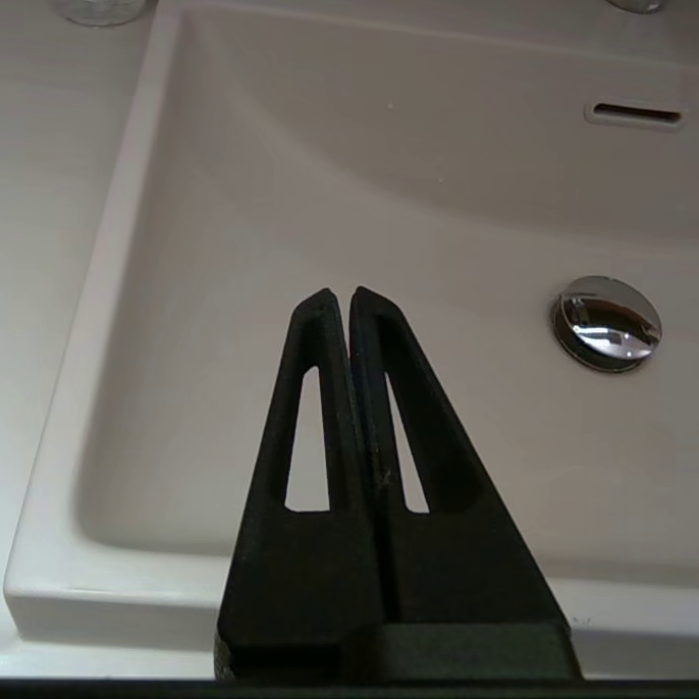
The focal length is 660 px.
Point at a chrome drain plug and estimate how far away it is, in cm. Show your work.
Pixel: (603, 313)
Opposite edges: (567, 286), (643, 361)
Size in the image = √((643 - 567)² + (361 - 286)²) = 107 px
True size ≈ 6.8 cm
Depth = focal length · true size / size in the image = 660 · 6.8 / 107 = 41.9 cm
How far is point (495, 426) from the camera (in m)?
0.40
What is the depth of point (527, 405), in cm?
40.8
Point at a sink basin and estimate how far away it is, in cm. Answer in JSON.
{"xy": [453, 162], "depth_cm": 44.7}
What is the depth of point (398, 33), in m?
0.39
